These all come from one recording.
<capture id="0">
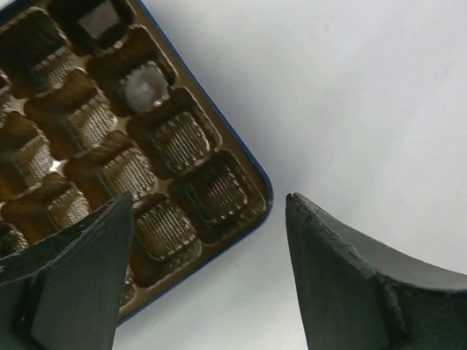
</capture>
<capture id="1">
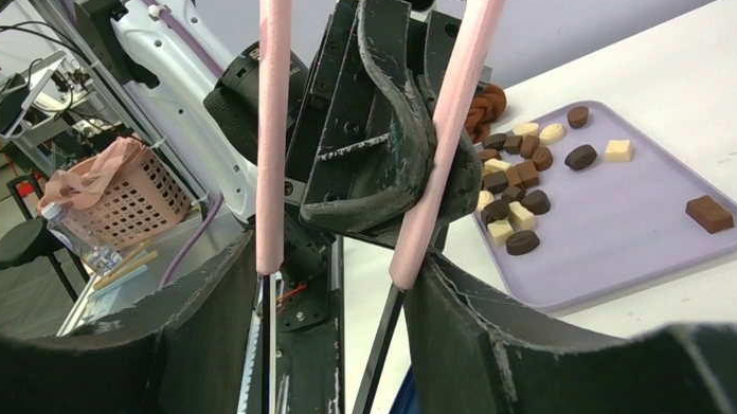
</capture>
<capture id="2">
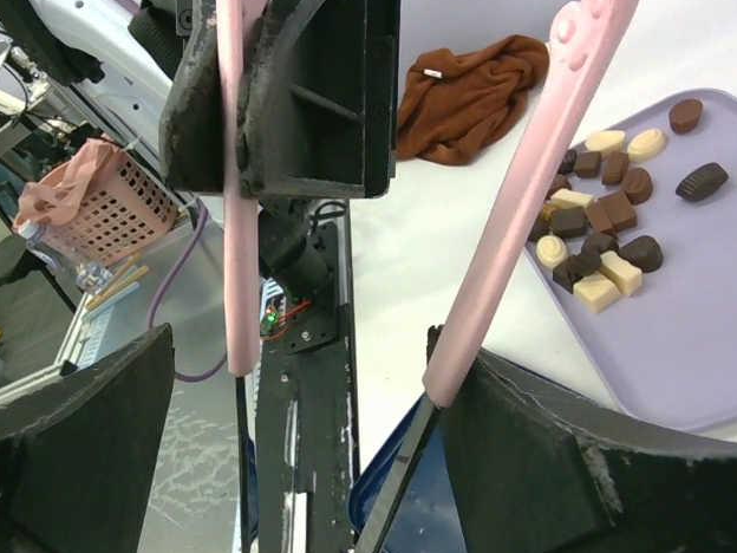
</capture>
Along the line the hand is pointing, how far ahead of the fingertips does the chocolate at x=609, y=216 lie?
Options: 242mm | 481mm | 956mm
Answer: 242mm
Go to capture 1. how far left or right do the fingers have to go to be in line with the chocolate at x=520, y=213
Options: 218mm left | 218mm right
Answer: 218mm right
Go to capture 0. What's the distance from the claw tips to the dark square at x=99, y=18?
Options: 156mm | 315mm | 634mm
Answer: 156mm
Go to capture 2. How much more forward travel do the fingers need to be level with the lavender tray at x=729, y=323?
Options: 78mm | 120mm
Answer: 120mm
